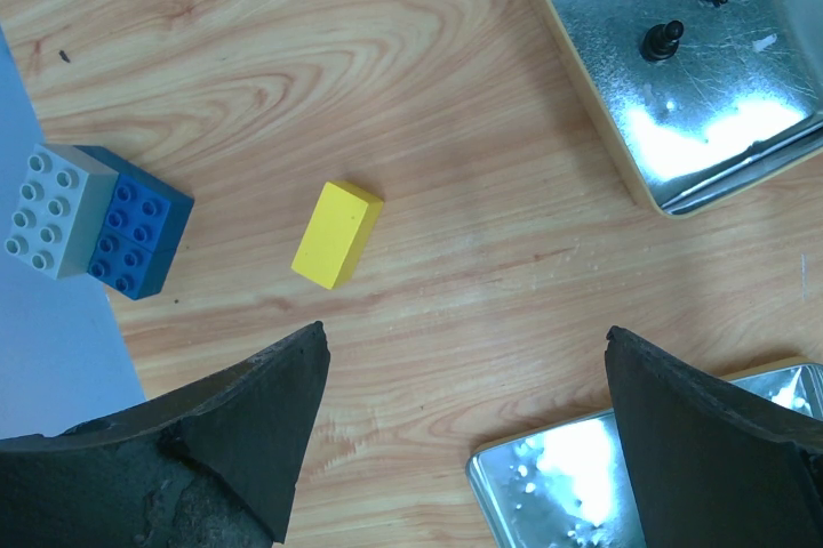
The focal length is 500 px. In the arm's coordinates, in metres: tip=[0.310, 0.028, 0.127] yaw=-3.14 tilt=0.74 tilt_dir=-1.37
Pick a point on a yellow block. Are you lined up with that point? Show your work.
Yellow block: at (349, 208)
Spot straight below the gripper: (505, 275)
Offset right in the picture ≈ -0.075 m
Offset up in the picture ≈ 0.035 m
Picture right, in the arm's axes = (cos(yaw), sin(yaw)) = (cos(-3.14), sin(-3.14)) = (-1.000, -0.002)
Picture up, in the arm's axes = (-sin(yaw), cos(yaw)) = (0.002, -1.000)
Move = offset right · picture right + offset up · picture up = -0.075 · (-1.000, -0.002) + 0.035 · (0.002, -1.000) = (0.075, -0.035) m
New position = tip + move = (0.310, 0.028) + (0.075, -0.035) = (0.385, -0.007) m
Length of the move = √(0.075² + (-0.035)²) = 0.083 m
Lined up (within 0.02 m)? 0.083 ≥ 0.02, so no
